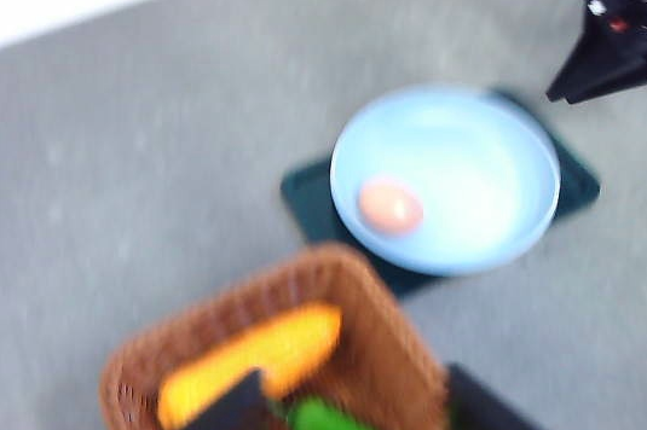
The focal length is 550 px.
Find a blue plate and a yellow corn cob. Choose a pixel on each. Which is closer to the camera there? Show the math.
Blue plate: at (473, 156), depth ≈ 55.3 cm
Yellow corn cob: at (293, 343), depth ≈ 38.6 cm
Depths: 38.6 < 55.3
Answer: yellow corn cob
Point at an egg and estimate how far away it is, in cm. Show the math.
Pixel: (390, 208)
Edge pixels: (370, 225), (408, 187)
Span in pixels = √((408 − 370)² + (225 − 187)²) = 54 px
True span ≈ 4.9 cm
Distance from the camera = focal length × true span / span in pixels = 550 × 4.9 / 54 = 49.9 cm
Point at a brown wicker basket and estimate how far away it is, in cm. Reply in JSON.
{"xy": [382, 375], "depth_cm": 40.2}
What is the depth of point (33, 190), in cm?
53.0
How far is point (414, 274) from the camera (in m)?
0.478
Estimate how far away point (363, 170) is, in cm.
53.1
